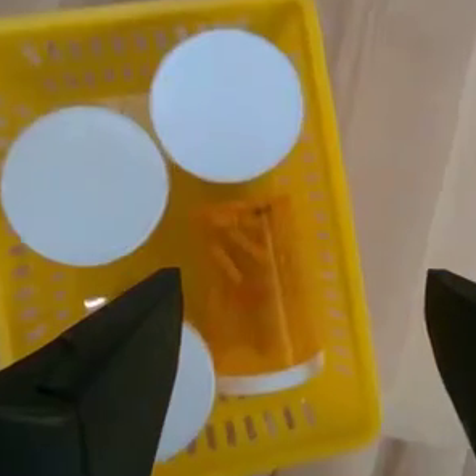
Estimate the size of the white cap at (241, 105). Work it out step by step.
True span ~ 4.4 cm
Endpoints: (150, 105), (303, 105)
Span in pixels = 303 - 150 = 153 px
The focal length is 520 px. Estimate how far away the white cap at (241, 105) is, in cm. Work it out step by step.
Distance from the camera = focal length * true span / span in pixels = 520 * 4.4 / 153 = 15.0 cm
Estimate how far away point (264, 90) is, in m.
0.15
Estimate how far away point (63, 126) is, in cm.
14.3
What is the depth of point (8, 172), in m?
0.14
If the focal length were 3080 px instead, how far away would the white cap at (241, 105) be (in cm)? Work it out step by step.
Distance from the camera = focal length * true span / span in pixels = 3080 * 4.4 / 153 = 88.6 cm
